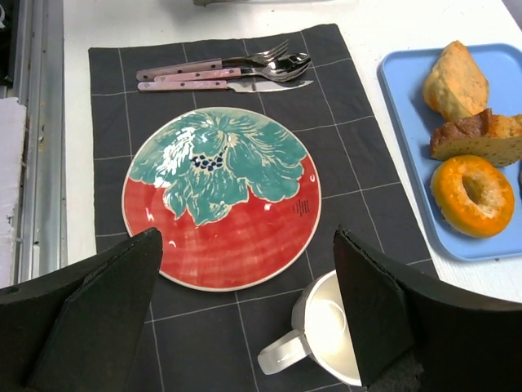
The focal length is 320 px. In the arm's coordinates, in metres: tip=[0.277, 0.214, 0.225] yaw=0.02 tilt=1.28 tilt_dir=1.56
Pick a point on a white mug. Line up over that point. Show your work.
White mug: pixel (326, 334)
Where the gripper would land: (239, 287)
Offset right in the image ≈ 0.089 m
Offset up in the image ≈ -0.043 m
Image right, in the arm's axes = (cos(yaw), sin(yaw)) = (cos(0.02), sin(0.02)) = (1.000, 0.020)
Image up, in the arm's axes = (-sin(yaw), cos(yaw)) = (-0.020, 1.000)
Move = offset right × image right + offset up × image up = 0.089 × (1.000, 0.020) + (-0.043) × (-0.020, 1.000) = (0.090, -0.041) m
Goal = tip + move = (0.277, 0.214) + (0.090, -0.041) = (0.367, 0.173) m
Distance to move = √(0.090² + (-0.041)²) = 0.099 m
Lined up before the move (within 0.02 m)? 0.099 ≥ 0.02, so no
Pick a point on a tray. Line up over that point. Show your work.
Tray: pixel (408, 138)
Where the gripper would land: (239, 287)
Offset right in the image ≈ 0.213 m
Offset up in the image ≈ 0.191 m
Image right, in the arm's axes = (cos(yaw), sin(yaw)) = (cos(0.02), sin(0.02)) = (1.000, 0.020)
Image up, in the arm's axes = (-sin(yaw), cos(yaw)) = (-0.020, 1.000)
Move = offset right × image right + offset up × image up = 0.213 × (1.000, 0.020) + 0.191 × (-0.020, 1.000) = (0.209, 0.195) m
Goal = tip + move = (0.277, 0.214) + (0.209, 0.195) = (0.486, 0.409) m
Distance to move = √(0.209² + 0.195²) = 0.286 m
Lined up before the move (within 0.02 m)? 0.286 ≥ 0.02, so no
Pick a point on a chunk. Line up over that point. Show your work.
Chunk: pixel (456, 80)
Where the gripper would land: (239, 287)
Offset right in the image ≈ 0.260 m
Offset up in the image ≈ 0.247 m
Image right, in the arm's axes = (cos(yaw), sin(yaw)) = (cos(0.02), sin(0.02)) = (1.000, 0.020)
Image up, in the arm's axes = (-sin(yaw), cos(yaw)) = (-0.020, 1.000)
Move = offset right × image right + offset up × image up = 0.260 × (1.000, 0.020) + 0.247 × (-0.020, 1.000) = (0.255, 0.252) m
Goal = tip + move = (0.277, 0.214) + (0.255, 0.252) = (0.532, 0.466) m
Distance to move = √(0.255² + 0.252²) = 0.359 m
Lined up before the move (within 0.02 m)? 0.359 ≥ 0.02, so no
